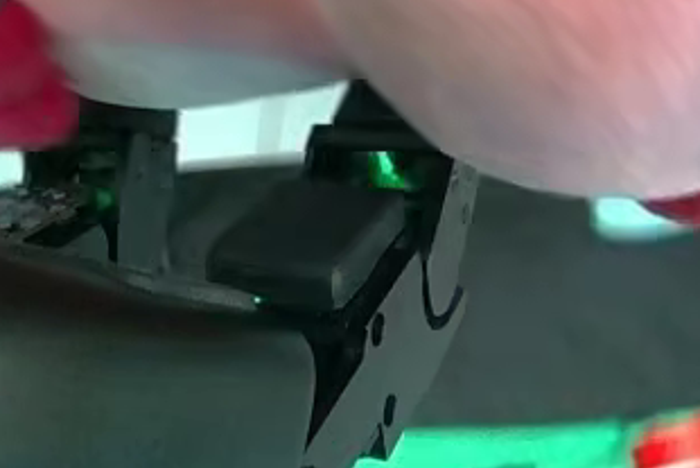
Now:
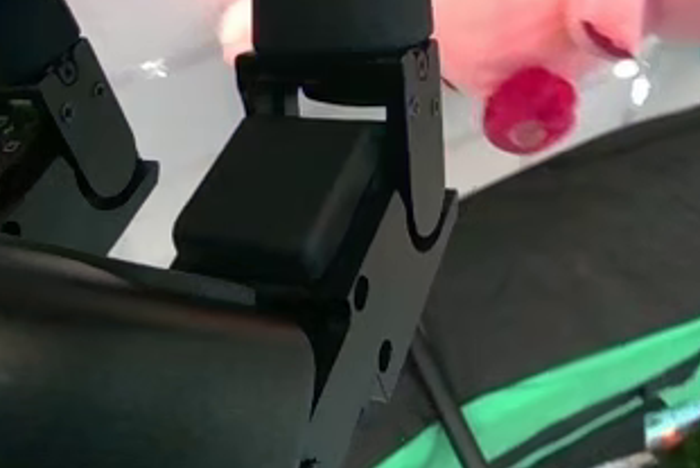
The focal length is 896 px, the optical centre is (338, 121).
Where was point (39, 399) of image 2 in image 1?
on the gripper
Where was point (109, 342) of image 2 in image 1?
on the gripper
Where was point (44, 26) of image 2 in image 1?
moved
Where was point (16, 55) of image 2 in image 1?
moved
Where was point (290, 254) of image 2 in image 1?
on the gripper
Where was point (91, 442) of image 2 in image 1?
on the gripper
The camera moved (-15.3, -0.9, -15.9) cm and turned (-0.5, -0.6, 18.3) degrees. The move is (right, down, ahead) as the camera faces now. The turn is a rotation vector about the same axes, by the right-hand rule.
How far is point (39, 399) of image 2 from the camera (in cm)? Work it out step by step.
In image 1: it moves with the camera, so can't triangulate
Depth ~ 6.1 cm
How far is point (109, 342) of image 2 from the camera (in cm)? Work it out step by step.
In image 1: it moves with the camera, so can't triangulate
Depth ~ 6.7 cm
